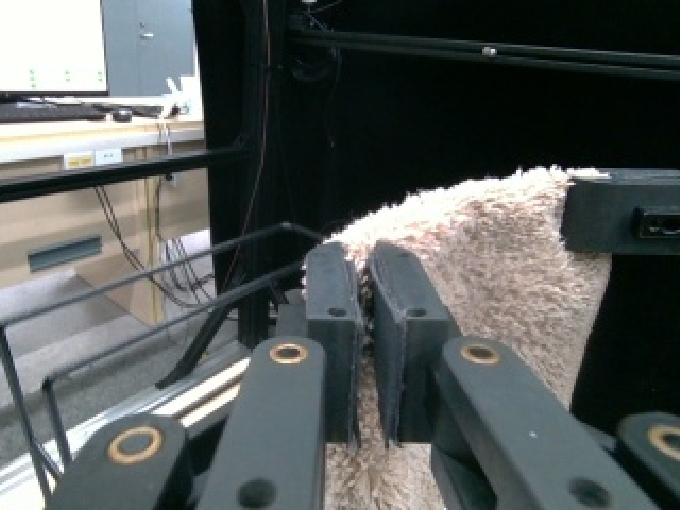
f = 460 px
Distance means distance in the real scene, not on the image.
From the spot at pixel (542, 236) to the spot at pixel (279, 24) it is 4 ft.
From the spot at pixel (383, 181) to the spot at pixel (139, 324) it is 3 ft.
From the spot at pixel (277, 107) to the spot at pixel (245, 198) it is 1 ft.
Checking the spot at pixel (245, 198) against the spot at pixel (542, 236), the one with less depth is the spot at pixel (542, 236).
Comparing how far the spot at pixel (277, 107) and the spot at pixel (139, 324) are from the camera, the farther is the spot at pixel (139, 324).
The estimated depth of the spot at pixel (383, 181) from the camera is 4 ft.
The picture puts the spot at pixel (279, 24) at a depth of 4 ft.
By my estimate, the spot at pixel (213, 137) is 4 ft from the camera.
